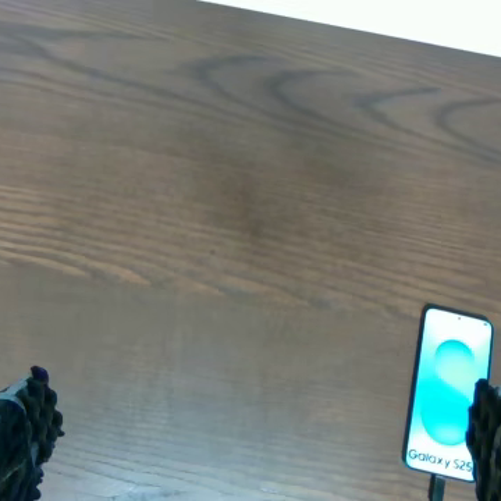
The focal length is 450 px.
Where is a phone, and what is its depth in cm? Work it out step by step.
Position in the image: (452, 362)
Edges: (437, 474), (459, 312)
Size in the image = √((459 − 437)² + (474 − 312)²) = 163 px
Real size ≈ 15.8 cm
Depth = focal length × real size ÷ size in the image = 450 × 15.8 ÷ 163 = 43.6 cm
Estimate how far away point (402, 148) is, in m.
0.523
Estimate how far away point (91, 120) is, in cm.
49.1
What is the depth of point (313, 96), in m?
0.529
